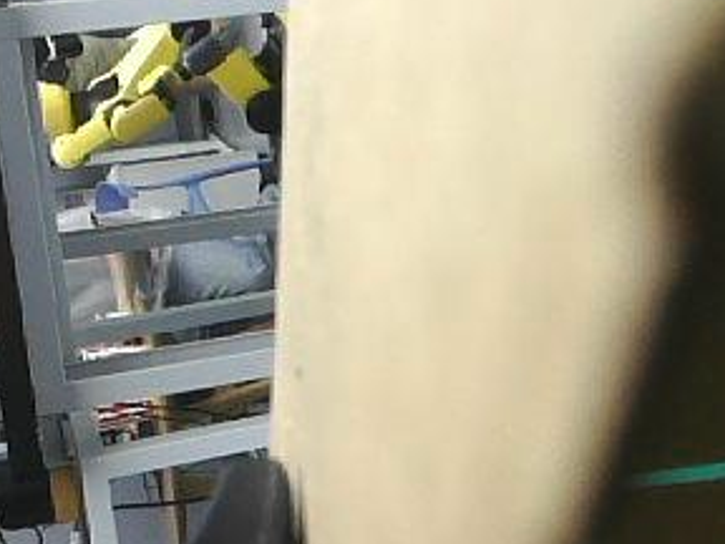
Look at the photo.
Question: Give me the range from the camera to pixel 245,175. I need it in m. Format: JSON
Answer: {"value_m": 4.415}

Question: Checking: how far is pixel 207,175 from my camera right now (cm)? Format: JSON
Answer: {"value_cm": 439.4}

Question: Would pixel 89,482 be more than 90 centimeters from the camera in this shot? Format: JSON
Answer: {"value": true}

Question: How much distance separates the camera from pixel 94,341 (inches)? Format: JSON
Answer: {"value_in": 91.0}

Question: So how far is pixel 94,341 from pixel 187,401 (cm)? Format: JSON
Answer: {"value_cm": 25.5}

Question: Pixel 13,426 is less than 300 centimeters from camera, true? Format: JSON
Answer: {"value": true}

